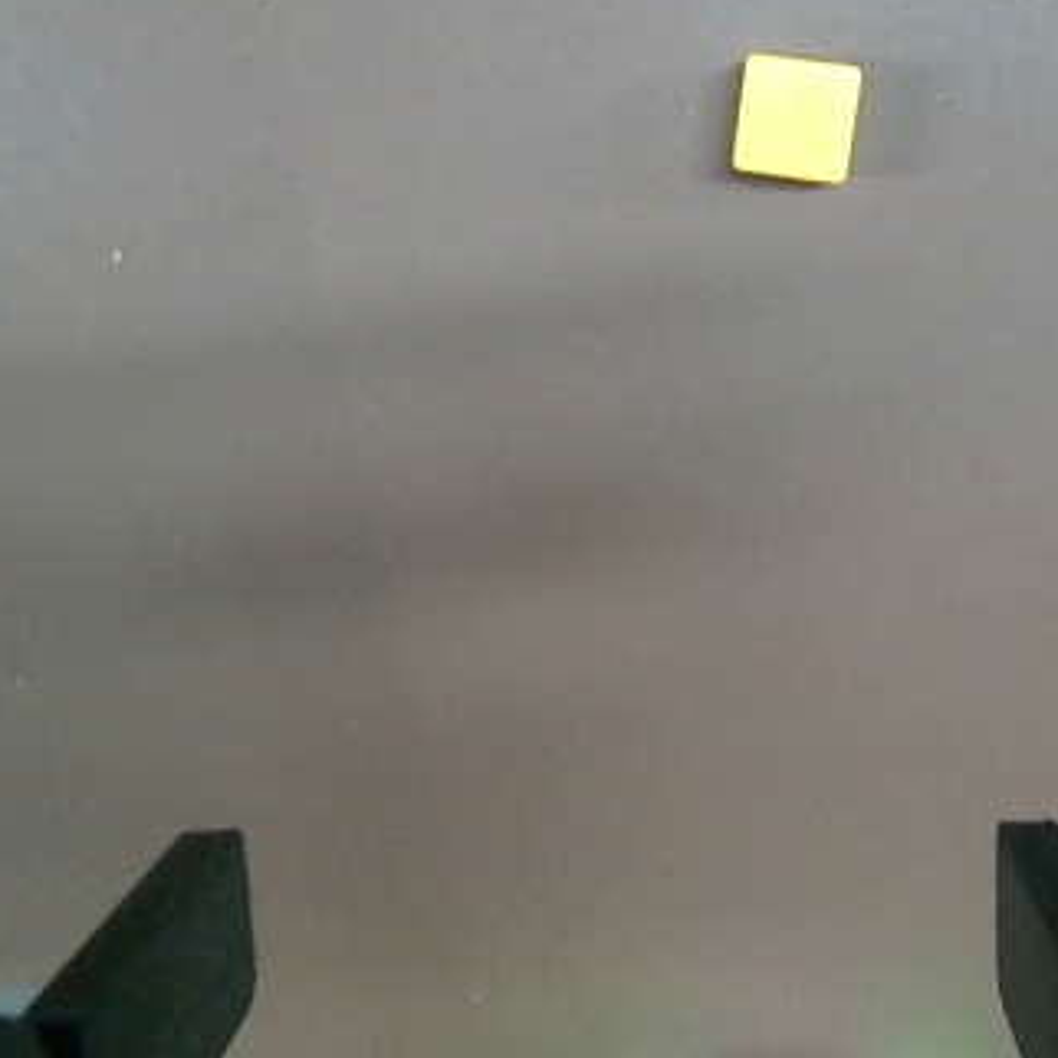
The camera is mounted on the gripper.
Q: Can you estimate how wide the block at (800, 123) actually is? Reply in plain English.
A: Somewhere near 53 millimeters.
